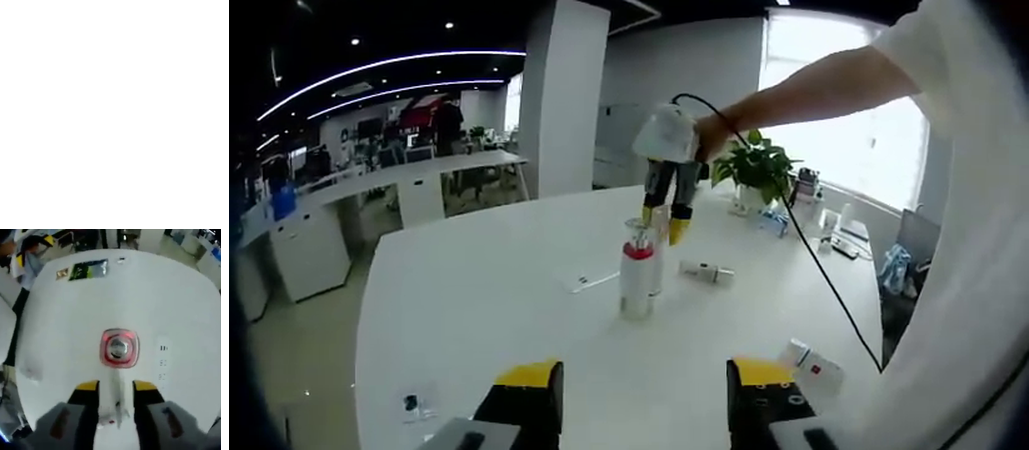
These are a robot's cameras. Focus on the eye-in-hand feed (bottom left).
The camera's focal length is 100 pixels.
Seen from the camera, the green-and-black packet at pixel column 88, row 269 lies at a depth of twelve inches.
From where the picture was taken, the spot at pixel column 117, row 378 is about ten inches away.
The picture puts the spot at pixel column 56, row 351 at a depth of ten inches.
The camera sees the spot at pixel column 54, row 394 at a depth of ten inches.
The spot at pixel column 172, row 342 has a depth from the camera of ten inches.
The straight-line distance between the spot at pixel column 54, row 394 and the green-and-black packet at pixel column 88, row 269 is nineteen inches.
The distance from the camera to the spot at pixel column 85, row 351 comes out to ten inches.
